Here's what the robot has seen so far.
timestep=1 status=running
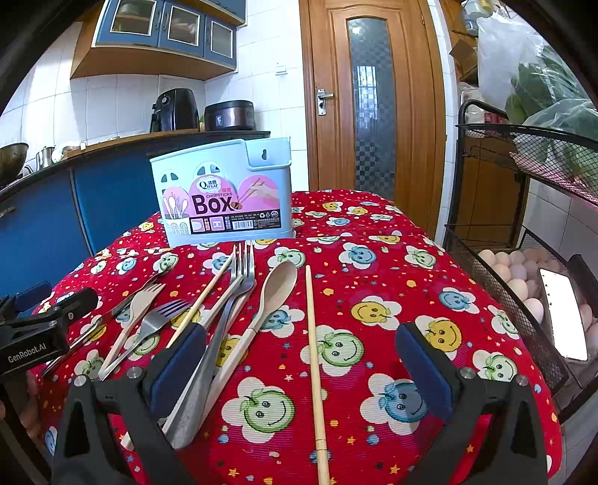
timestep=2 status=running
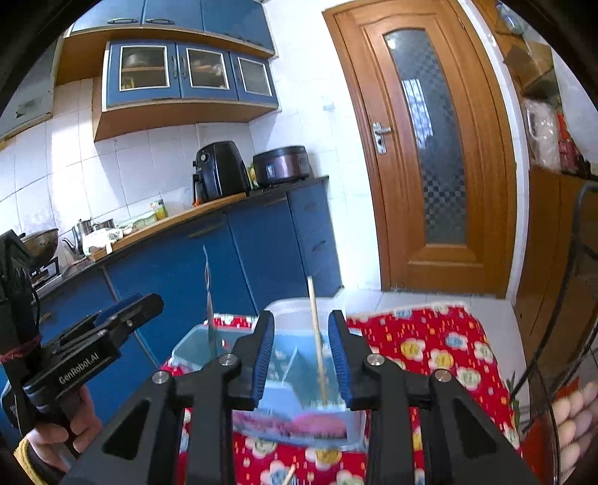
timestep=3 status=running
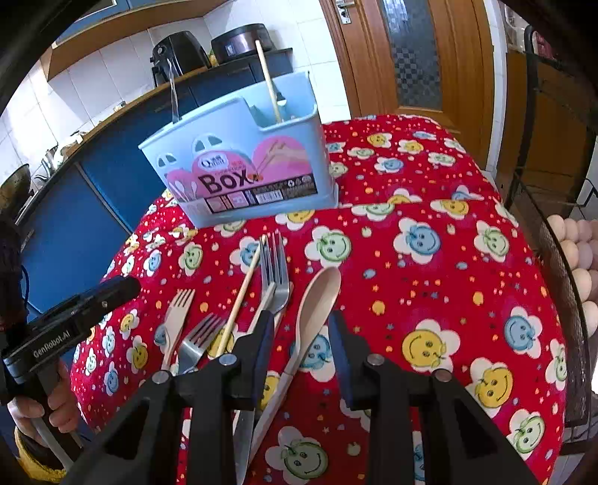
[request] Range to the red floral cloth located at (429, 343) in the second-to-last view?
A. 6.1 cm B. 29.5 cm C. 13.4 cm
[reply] B
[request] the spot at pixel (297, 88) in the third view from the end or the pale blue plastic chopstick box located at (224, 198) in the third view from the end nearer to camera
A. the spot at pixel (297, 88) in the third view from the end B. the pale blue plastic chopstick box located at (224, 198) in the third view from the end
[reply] B
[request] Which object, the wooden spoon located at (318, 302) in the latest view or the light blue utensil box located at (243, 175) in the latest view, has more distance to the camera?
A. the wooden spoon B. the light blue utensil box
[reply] B
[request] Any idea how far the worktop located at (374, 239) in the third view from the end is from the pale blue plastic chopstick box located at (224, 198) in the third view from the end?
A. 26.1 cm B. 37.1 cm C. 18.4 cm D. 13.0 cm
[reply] C
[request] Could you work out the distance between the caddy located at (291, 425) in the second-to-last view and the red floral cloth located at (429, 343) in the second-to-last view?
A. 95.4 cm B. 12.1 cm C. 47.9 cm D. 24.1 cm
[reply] D
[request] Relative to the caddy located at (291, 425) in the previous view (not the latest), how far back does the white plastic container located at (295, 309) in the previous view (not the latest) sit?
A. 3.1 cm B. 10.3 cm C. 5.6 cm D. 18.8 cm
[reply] D
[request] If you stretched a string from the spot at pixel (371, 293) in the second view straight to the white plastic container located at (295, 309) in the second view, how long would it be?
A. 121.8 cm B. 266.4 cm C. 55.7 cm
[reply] A
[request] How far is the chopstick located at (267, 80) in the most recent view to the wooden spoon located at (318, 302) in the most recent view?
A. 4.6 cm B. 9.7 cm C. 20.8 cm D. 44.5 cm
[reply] C
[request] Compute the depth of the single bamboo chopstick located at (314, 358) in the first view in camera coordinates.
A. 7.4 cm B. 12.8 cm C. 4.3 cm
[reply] B
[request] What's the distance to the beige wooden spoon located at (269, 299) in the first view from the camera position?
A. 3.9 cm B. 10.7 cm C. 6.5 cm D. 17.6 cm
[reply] D
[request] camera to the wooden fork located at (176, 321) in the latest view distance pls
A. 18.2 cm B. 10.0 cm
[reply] A
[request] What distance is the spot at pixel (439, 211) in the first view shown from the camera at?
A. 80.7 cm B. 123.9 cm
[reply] B
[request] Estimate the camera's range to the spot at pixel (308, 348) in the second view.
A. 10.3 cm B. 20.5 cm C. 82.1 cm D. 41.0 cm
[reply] B
